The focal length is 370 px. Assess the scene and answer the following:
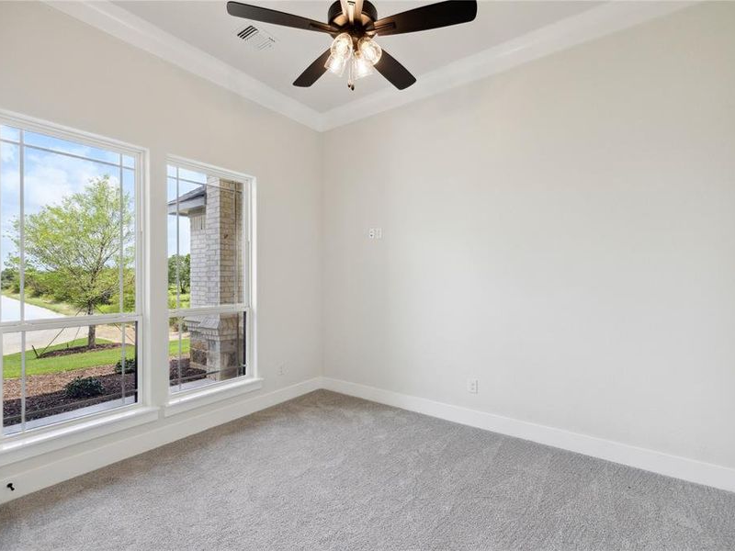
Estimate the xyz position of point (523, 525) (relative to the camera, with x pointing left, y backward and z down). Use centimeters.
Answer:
(-82, -197, 132)

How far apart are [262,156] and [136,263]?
1546 millimetres

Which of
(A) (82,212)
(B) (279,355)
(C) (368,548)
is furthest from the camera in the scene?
(B) (279,355)

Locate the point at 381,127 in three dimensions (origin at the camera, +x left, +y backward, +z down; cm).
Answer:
(-14, -382, -152)

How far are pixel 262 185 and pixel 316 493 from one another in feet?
8.94

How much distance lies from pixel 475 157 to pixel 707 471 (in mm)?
2688

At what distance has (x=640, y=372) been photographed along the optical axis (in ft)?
8.33

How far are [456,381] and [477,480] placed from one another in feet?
3.37

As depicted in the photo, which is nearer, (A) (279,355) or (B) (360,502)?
(B) (360,502)

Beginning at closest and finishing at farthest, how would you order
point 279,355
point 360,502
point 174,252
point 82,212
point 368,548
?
point 368,548
point 360,502
point 82,212
point 174,252
point 279,355

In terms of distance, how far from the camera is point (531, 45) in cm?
291

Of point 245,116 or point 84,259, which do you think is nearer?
point 84,259

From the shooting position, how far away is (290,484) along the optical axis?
2.34 meters

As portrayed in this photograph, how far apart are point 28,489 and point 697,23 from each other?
5.01 meters

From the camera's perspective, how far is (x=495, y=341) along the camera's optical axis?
124 inches

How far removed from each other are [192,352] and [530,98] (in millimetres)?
3495

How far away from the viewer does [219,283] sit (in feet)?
11.3

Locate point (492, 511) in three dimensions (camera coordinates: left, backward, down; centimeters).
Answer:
(-70, -208, 132)

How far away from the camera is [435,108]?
3463 mm

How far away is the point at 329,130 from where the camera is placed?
4255mm

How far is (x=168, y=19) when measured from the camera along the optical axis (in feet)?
8.78

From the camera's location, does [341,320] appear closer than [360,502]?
No

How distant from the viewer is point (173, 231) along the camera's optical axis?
9.99ft
